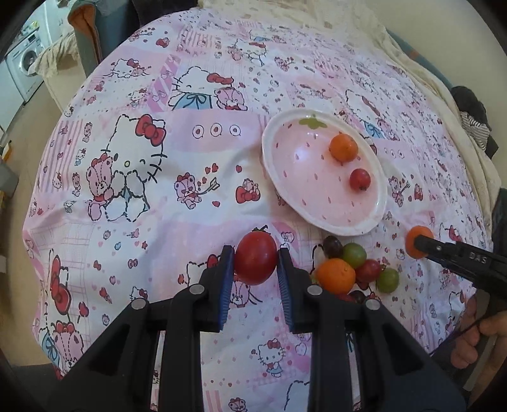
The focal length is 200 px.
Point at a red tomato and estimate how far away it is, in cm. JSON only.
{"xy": [256, 251], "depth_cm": 11.3}
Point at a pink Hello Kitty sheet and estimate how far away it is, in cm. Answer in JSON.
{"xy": [152, 176], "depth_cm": 19.3}
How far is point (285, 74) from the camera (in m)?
0.328
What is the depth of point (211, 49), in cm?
30.1
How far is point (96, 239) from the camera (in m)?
0.133
